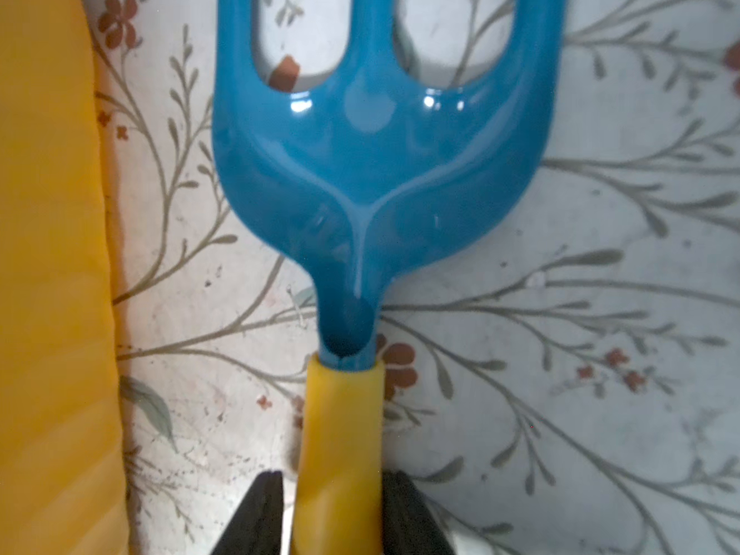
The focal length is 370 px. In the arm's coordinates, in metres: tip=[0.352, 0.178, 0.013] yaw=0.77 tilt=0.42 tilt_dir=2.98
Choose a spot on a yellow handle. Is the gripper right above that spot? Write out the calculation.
Yellow handle: at (334, 553)
Spot straight below the gripper: (339, 493)
Gap right in the image ≈ 0.002 m
Gap up in the image ≈ -0.004 m
Image right, in the arm's axes = (cos(yaw), sin(yaw)) = (cos(0.77), sin(0.77)) = (0.718, 0.696)
Image up, in the arm's axes = (-sin(yaw), cos(yaw)) = (-0.696, 0.718)
Move = gap right * image right + gap up * image up = 0.002 * (0.718, 0.696) + (-0.004) * (-0.696, 0.718) = (0.004, -0.001) m
New position = tip + move = (0.352, 0.178) + (0.004, -0.001) = (0.356, 0.177) m
Distance to move = sqrt(0.004^2 + (-0.001)^2) = 0.004 m
Lined up (within 0.02 m)? 0.004 < 0.02, so yes
